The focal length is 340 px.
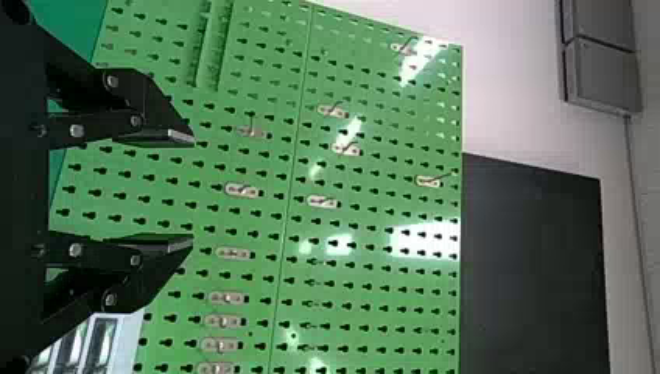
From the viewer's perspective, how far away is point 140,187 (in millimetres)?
752

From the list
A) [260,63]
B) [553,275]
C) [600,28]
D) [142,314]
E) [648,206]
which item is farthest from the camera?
[600,28]

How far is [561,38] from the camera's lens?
4.531 feet

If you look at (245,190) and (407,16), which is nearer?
(245,190)

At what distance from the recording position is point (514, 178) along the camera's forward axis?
1101 mm

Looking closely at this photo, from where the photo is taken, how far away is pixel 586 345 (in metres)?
1.071

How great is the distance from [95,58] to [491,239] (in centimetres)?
117.2

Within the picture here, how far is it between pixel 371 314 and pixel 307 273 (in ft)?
0.634

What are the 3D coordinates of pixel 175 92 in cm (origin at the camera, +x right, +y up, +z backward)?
(-37.5, 23.5, -81.2)

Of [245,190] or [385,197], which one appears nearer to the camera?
[245,190]

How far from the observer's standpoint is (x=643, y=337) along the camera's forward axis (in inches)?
46.75

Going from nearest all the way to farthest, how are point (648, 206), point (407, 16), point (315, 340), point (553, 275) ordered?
1. point (315, 340)
2. point (553, 275)
3. point (407, 16)
4. point (648, 206)

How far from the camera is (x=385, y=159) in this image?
92.8 cm

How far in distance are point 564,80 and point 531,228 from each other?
2.233 ft

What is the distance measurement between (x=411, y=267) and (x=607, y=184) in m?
0.974

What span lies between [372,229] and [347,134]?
0.264m

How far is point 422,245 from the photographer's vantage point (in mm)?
910

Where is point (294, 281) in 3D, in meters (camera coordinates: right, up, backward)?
(-0.083, -0.220, -0.805)

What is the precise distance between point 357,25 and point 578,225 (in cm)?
99.2

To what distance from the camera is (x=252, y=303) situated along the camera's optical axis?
0.771m

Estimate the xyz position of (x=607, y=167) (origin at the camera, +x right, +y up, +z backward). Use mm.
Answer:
(1094, 86, -1307)

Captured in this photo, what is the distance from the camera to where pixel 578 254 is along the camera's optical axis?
1.121m
